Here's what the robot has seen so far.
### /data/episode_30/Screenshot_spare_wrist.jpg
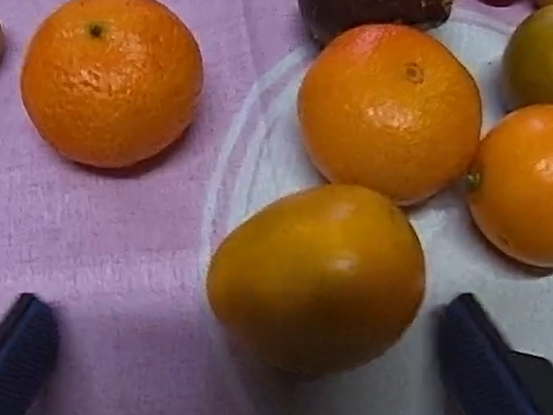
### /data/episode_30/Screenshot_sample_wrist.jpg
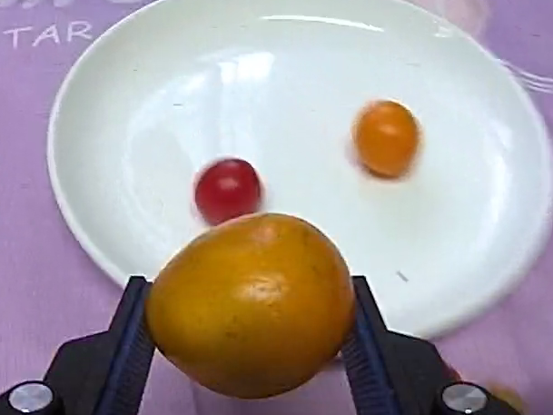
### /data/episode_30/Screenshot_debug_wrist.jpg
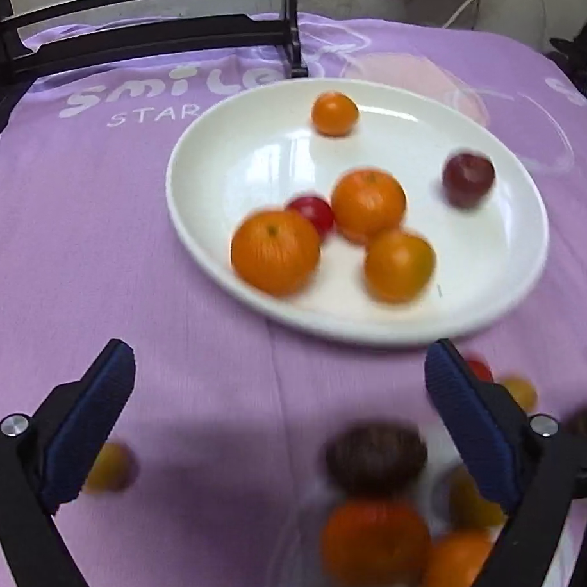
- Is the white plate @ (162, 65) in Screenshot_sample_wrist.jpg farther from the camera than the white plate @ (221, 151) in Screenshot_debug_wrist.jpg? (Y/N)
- Y
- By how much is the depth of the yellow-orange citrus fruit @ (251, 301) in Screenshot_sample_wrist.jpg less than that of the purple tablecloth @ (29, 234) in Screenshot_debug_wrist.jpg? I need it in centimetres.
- 14.7 centimetres
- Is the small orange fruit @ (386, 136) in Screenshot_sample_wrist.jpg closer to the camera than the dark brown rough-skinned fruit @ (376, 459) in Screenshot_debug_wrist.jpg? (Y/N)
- N
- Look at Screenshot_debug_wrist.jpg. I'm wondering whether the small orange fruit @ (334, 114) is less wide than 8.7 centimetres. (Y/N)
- Y
